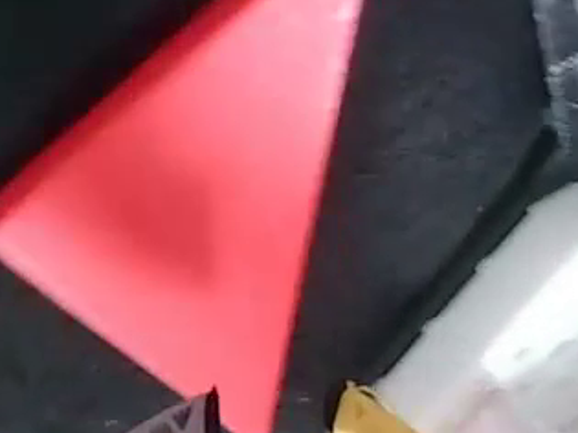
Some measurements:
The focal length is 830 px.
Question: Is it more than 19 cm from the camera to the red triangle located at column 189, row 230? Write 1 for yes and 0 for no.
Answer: 0

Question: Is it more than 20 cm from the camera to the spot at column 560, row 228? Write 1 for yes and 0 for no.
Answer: 0

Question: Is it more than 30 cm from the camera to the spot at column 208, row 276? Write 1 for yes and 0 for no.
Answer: 0

